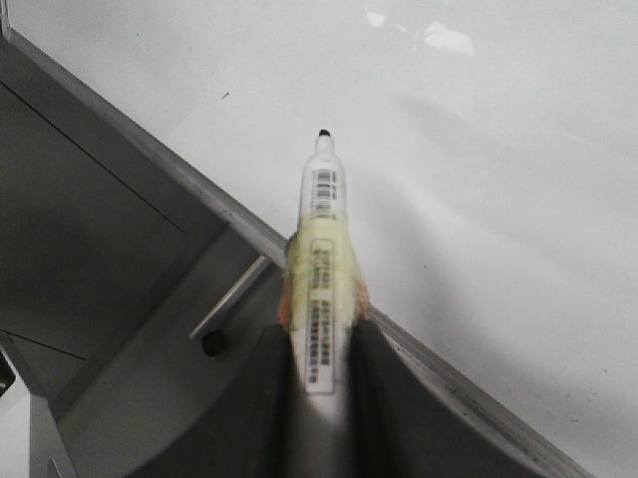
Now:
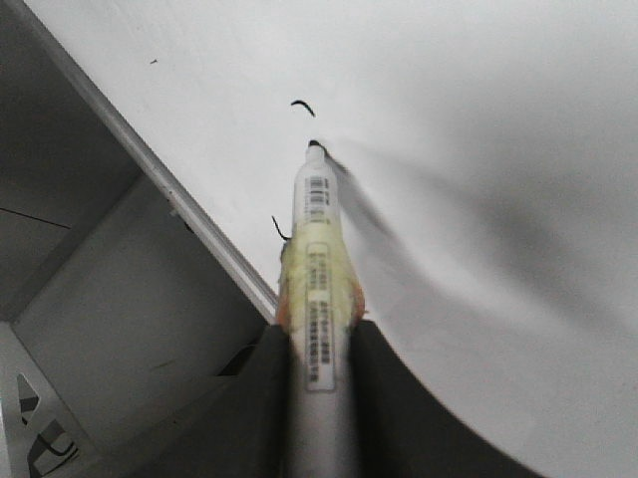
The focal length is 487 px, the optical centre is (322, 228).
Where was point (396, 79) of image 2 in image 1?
[431, 17]
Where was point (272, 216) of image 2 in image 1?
hidden
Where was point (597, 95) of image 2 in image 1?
out of view
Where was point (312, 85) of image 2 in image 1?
[363, 53]
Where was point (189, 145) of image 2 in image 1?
[249, 159]
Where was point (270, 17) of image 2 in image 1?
[328, 14]
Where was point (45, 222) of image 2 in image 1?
[64, 353]
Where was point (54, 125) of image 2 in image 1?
[86, 253]
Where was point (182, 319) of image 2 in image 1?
hidden
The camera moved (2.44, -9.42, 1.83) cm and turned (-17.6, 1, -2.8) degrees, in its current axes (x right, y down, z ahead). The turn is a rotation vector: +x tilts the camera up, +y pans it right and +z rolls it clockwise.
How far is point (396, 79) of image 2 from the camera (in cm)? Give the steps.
In image 1: (431, 17)
Lens distortion: small
Corrected for the turn = (431, 17) rotated by (17.6, -1, 2.8) degrees = (461, -187)
Parallax in y = -187 - 79 = -266 px
Pixels from centre = -187 - 228 = -415 px
Depth = (focal length × move down - pixels from centre × move ahead) / parallax = (487 × (-9.42) - (-415) × 1.83) / (-266) = (-4587.54 - (-759.45)) / (-266) = -3828.09 / (-266) = 14.4 cm
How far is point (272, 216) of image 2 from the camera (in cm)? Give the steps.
In image 1: hidden, so can't triangulate
Estimated depth ≈ 23.1 cm
